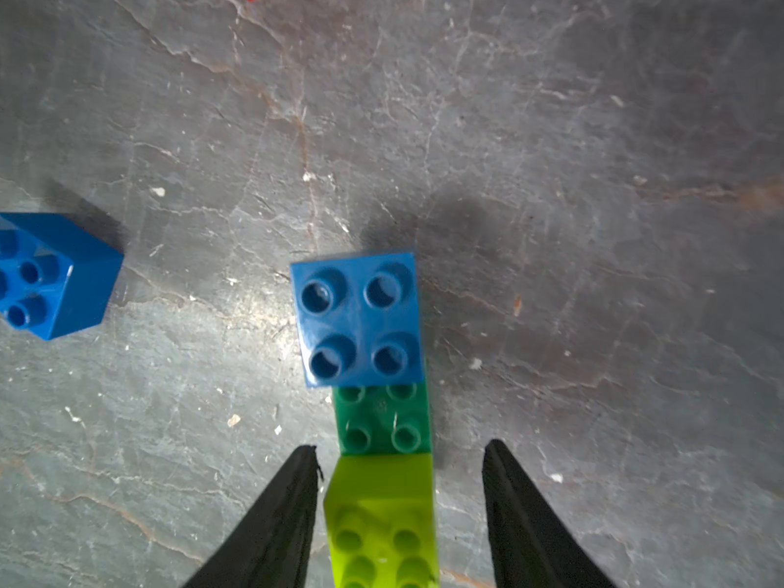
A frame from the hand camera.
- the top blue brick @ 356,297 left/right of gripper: left
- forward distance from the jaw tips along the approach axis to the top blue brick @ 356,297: 0.4 inches
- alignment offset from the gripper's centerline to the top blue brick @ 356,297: left 0.4 inches and up 1.9 inches
